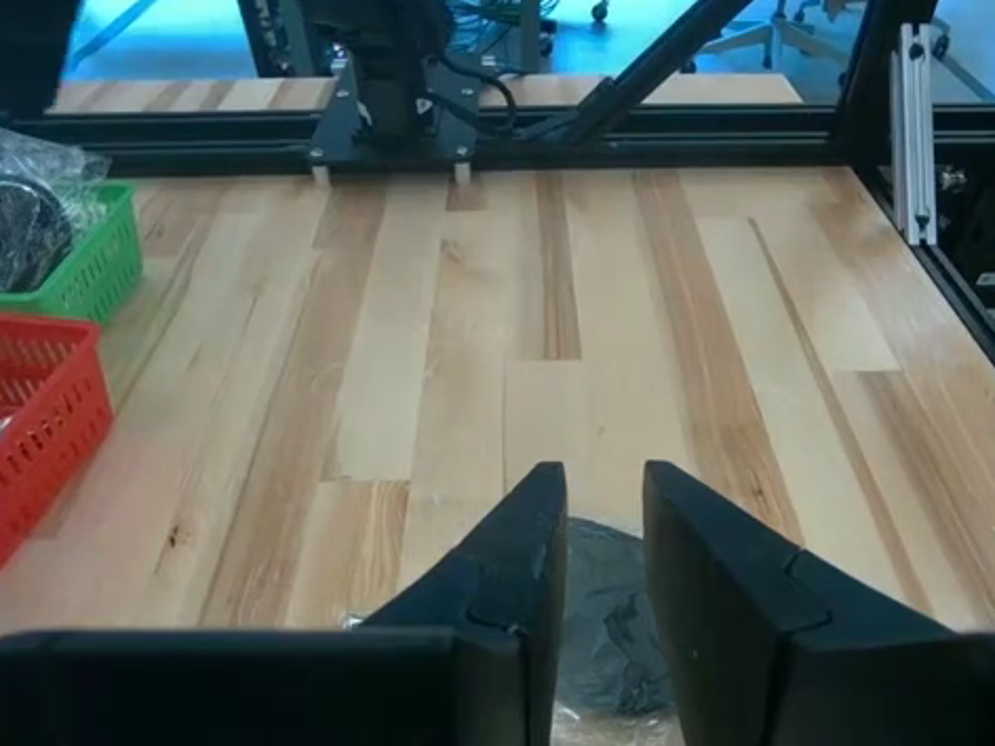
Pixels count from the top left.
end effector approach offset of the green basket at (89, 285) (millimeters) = 271
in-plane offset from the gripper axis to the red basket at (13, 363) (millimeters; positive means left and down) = [276, 54]
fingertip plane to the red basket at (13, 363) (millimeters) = 218
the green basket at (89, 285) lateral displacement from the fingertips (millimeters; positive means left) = 266
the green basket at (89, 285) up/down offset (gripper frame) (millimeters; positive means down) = 26
